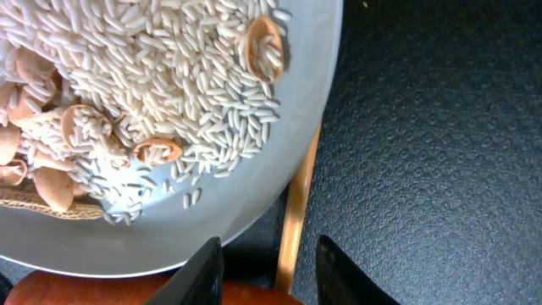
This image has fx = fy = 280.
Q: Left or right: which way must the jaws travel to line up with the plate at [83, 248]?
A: left
